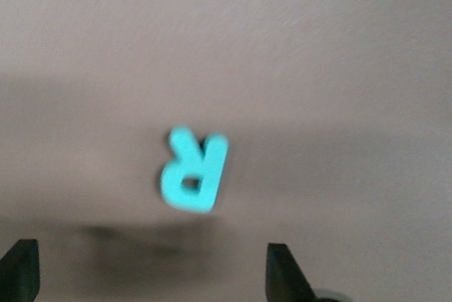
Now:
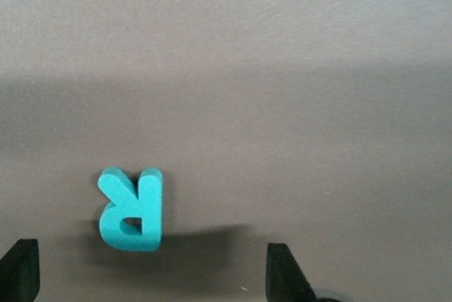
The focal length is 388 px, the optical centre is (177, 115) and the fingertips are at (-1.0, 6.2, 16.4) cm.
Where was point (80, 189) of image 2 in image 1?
[149, 143]
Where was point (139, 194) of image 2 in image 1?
[205, 156]
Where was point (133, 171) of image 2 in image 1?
[202, 133]
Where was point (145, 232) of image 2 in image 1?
[202, 192]
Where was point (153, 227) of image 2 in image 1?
[210, 189]
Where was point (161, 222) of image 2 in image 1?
[218, 185]
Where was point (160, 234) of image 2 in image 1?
[214, 196]
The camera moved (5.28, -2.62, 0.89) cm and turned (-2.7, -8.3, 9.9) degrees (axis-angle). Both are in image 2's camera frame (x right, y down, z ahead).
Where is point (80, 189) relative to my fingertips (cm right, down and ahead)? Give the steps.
In image 1: (149, 143)
Lens distortion: small
Corrected for the turn = (149, 143) rotated by (2.7, 8.3, -9.9) degrees = (209, 124)
Disparity in x = 209 - 80 = 129 px
Pixels from centre = 209 - 177 = 32 px
Depth = (focal length * move right - pixels from centre * move ahead) / disparity = (388 * 5.28 - 32 * 0.89) / 129 = (2048.64 - 28.48) / 129 = 2020.16 / 129 = 15.7 cm
Right of the camera = (x - centre x) * depth / focal length = (80 - 177) * 15.7 / 388 = -3.9 cm
Down from the camera = (y - centre y) * depth / focal length = (189 - 115) * 15.7 / 388 = 3.0 cm
From the fingertips = (right, down, depth) - fingertips = (-3.9, 3.0, 15.7) - (-1.0, 6.2, 16.4) = (-2.9, -3.2, -0.7) cm
If I closed now, would that point be between the fingertips? no
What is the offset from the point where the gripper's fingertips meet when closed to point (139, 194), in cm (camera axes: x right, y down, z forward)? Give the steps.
In image 1: (205, 156)
Lens distortion: small
Corrected for the turn = (205, 156) rotated by (2.7, 8.3, -9.9) degrees = (267, 128)
Disparity in x = 267 - 139 = 128 px
Pixels from centre = 267 - 177 = 90 px
Depth = (focal length * move right - pixels from centre * move ahead) / disparity = (388 * 5.28 - 90 * 0.89) / 128 = (2048.64 - 80.1) / 128 = 1968.54 / 128 = 15.4 cm
Right of the camera = (x - centre x) * depth / focal length = (139 - 177) * 15.4 / 388 = -1.5 cm
Down from the camera = (y - centre y) * depth / focal length = (194 - 115) * 15.4 / 388 = 3.1 cm
From the fingertips = (right, down, depth) - fingertips = (-1.5, 3.1, 15.4) - (-1.0, 6.2, 16.4) = (-0.5, -3.1, -1.0) cm
If I closed now, would that point be between the fingertips? no
